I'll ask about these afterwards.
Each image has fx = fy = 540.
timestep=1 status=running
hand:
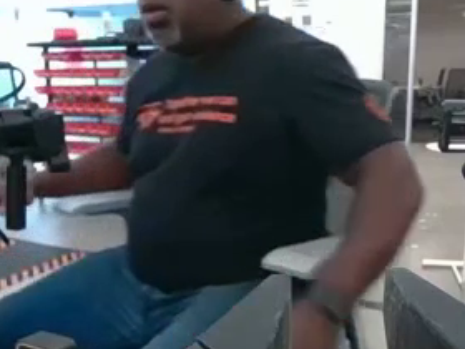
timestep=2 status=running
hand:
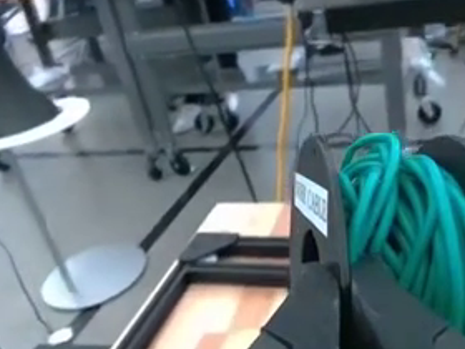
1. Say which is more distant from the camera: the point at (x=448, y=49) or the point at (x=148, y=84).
The point at (x=448, y=49), I'd say.
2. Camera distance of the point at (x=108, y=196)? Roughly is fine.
The camera is 2621 mm from the point at (x=108, y=196).
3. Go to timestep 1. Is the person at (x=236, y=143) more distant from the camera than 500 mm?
yes
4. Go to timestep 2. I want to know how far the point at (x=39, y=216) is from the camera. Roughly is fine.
I'd estimate 1906 mm.
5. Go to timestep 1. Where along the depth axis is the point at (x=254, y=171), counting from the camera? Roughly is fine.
About 722 mm from the camera.
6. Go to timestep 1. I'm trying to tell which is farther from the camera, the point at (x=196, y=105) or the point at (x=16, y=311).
The more distant is the point at (x=16, y=311).
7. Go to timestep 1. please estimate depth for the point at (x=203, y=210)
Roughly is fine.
Approximately 753 mm.
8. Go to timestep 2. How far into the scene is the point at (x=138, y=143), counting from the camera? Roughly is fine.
3166 mm or so.
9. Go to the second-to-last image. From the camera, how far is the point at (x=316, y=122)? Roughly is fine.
That's 670 mm.
